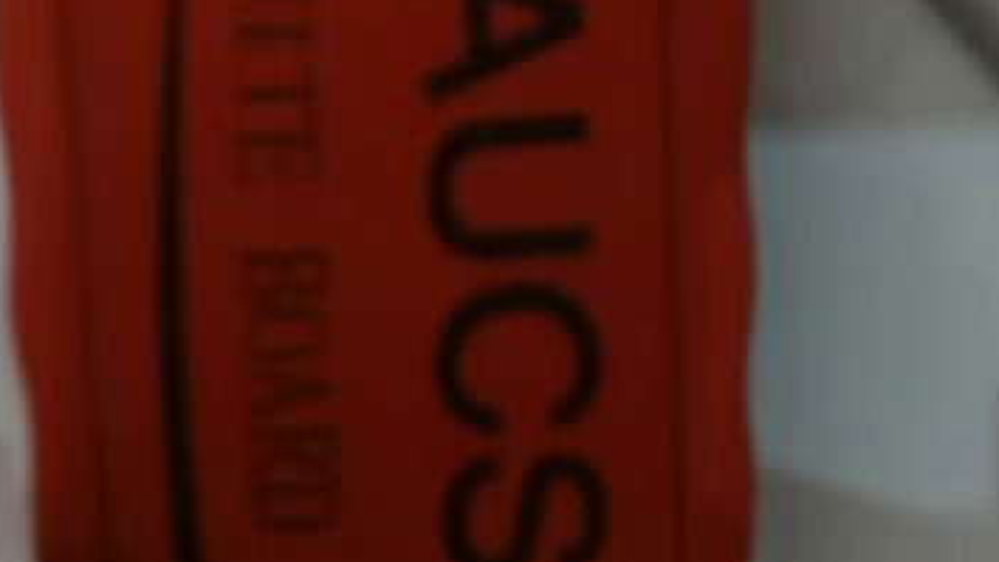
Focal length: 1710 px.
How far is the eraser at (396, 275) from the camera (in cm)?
13.3
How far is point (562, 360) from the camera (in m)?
0.135
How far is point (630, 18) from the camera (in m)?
0.132
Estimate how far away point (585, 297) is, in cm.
13.5
